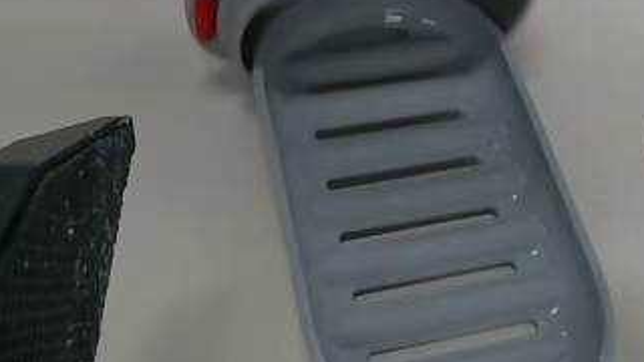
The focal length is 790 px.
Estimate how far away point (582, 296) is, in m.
0.13
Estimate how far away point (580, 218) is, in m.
0.14
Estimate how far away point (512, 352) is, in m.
0.13
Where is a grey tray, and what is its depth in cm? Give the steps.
Position in the image: (459, 322)
Edge pixels: (292, 249), (568, 193)
Span in the image = sqrt((568 - 292)^2 + (249 - 193)^2) = 282 px
True span ≈ 5.0 cm
Distance = focal length * true span / span in the image = 790 * 5.0 / 282 = 14.0 cm
